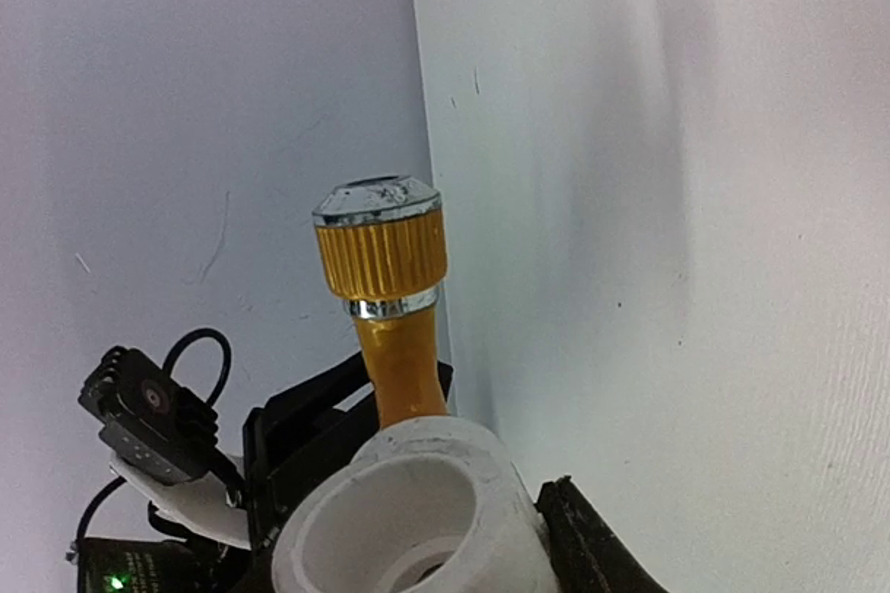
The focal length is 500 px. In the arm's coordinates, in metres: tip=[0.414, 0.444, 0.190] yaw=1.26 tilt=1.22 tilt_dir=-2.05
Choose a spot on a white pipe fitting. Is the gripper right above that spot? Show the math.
White pipe fitting: pixel (408, 525)
Where the gripper would land: (452, 505)
Gap right in the picture ≈ 0.002 m
Gap up in the picture ≈ 0.000 m
Picture right, in the arm's axes = (cos(yaw), sin(yaw)) = (cos(1.26), sin(1.26)) = (0.306, 0.952)
Picture up, in the arm's axes = (-sin(yaw), cos(yaw)) = (-0.952, 0.306)
Move = gap right × picture right + gap up × picture up = 0.002 × (0.306, 0.952) + 0.000 × (-0.952, 0.306) = (0.001, 0.002) m
Target = tip + move = (0.414, 0.444) + (0.001, 0.002) = (0.415, 0.446) m
Length of the move = √(0.001² + 0.002²) = 0.002 m
Lined up (within 0.02 m)? 0.002 < 0.02, so yes
